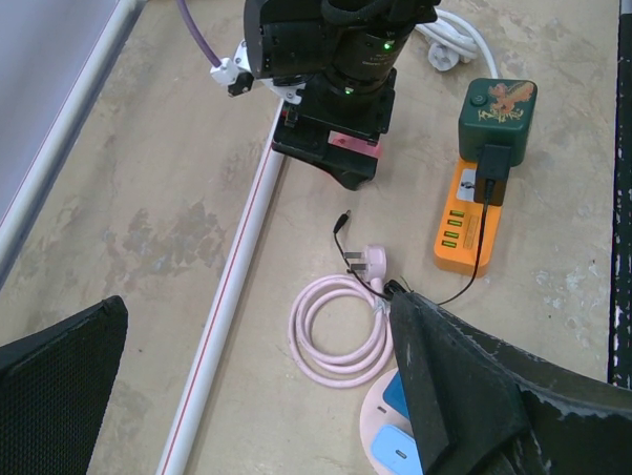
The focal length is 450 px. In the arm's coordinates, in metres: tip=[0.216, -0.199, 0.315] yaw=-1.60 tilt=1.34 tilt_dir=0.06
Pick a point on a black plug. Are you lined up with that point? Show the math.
Black plug: pixel (493, 165)
Going straight down, the gripper lands at: (398, 403)
Offset right in the picture ~ 0.111 m
Offset up in the picture ~ 0.174 m
Picture right, in the arm's axes = (cos(yaw), sin(yaw)) = (cos(-1.60), sin(-1.60)) = (-0.029, -1.000)
Picture up, in the arm's axes = (-sin(yaw), cos(yaw)) = (1.000, -0.029)
Move = offset right * picture right + offset up * picture up = 0.111 * (-0.029, -1.000) + 0.174 * (1.000, -0.029) = (0.171, -0.116) m
Goal = tip + move = (0.216, -0.199) + (0.171, -0.116) = (0.387, -0.315) m
Distance to move = sqrt(0.171**2 + (-0.116)**2) = 0.207 m
Lined up (within 0.02 m)? 0.207 >= 0.02, so no
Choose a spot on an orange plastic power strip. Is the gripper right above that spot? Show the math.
Orange plastic power strip: pixel (460, 222)
Going straight down, the gripper lands at: (398, 403)
Offset right in the picture ~ 0.079 m
Offset up in the picture ~ 0.150 m
Picture right, in the arm's axes = (cos(yaw), sin(yaw)) = (cos(-1.60), sin(-1.60)) = (-0.029, -1.000)
Picture up, in the arm's axes = (-sin(yaw), cos(yaw)) = (1.000, -0.029)
Move = offset right * picture right + offset up * picture up = 0.079 * (-0.029, -1.000) + 0.150 * (1.000, -0.029) = (0.148, -0.083) m
Goal = tip + move = (0.216, -0.199) + (0.148, -0.083) = (0.364, -0.282) m
Distance to move = sqrt(0.148**2 + (-0.083)**2) = 0.170 m
Lined up (within 0.02 m)? 0.170 >= 0.02, so no
